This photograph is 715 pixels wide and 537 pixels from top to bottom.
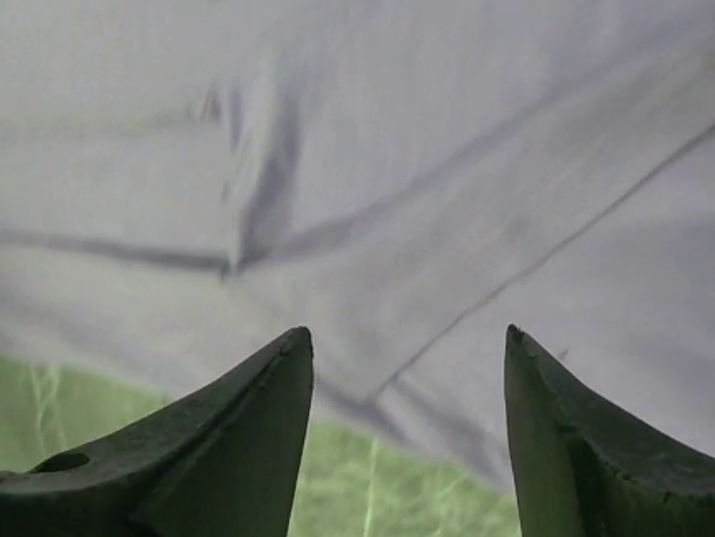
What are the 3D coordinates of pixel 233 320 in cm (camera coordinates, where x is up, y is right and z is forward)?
(-2.5, -6.0, 33.1)

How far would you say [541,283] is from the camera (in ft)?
0.745

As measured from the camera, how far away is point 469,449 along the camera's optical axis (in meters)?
0.271

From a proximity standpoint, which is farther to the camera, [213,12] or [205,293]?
[205,293]

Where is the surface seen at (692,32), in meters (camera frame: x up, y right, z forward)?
(0.067, 0.095, 0.174)

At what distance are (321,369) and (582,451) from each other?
23.5cm

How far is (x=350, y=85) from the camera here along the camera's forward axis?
0.248 m

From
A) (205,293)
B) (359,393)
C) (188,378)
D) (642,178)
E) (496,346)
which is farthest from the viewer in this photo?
(188,378)

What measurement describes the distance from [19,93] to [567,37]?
0.310 metres

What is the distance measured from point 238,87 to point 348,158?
6.1 centimetres

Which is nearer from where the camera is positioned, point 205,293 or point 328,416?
point 328,416

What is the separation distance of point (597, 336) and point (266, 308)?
0.157 meters

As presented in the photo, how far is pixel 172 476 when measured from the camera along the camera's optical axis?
74 millimetres

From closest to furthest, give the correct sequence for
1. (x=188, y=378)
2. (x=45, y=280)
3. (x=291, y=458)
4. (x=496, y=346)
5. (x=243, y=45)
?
(x=291, y=458) < (x=496, y=346) < (x=243, y=45) < (x=188, y=378) < (x=45, y=280)

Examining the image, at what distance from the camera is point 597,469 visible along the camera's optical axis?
0.070 meters

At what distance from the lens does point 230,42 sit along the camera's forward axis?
0.906ft

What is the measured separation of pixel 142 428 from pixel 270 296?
0.218 m

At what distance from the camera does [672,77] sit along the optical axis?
0.181m

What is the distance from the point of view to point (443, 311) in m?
0.256

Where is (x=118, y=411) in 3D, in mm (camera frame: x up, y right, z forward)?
(-90, -149, 428)

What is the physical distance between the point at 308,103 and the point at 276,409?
6.75 inches

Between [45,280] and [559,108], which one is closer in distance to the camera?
[559,108]

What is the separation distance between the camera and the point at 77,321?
420mm
